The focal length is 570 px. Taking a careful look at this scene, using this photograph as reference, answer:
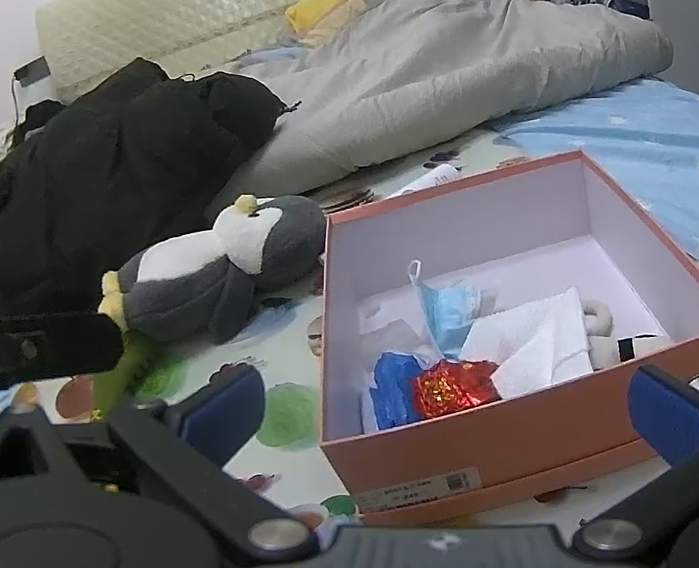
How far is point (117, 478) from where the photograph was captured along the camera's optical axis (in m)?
0.088

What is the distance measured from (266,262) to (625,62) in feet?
2.646

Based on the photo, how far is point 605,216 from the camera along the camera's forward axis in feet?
1.898

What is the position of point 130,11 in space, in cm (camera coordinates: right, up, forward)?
(-88.1, 100.1, 189.4)

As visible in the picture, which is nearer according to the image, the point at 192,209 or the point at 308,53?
the point at 192,209

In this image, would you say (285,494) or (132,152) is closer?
(285,494)

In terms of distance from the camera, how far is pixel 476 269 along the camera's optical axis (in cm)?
67.3

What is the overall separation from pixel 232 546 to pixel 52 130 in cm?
107.8

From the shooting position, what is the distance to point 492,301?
610 mm

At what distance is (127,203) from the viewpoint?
83.1 cm

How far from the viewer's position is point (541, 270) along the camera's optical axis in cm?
63.2

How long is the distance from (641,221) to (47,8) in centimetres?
227.3

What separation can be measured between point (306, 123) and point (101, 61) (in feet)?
5.014

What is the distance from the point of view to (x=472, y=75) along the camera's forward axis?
91.5 centimetres

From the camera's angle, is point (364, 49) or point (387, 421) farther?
point (364, 49)

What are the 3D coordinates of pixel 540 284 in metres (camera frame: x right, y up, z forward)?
(0.212, -0.002, 0.613)

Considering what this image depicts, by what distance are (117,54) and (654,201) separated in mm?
2007

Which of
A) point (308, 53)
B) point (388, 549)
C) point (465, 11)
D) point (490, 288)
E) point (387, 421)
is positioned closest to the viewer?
point (388, 549)

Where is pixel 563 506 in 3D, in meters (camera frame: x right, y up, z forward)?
(0.156, -0.173, 0.389)

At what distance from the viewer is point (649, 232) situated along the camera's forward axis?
459 millimetres

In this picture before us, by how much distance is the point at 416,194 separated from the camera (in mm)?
630

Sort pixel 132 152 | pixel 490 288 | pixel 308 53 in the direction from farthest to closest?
pixel 308 53 > pixel 132 152 > pixel 490 288

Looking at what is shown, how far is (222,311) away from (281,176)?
0.283m
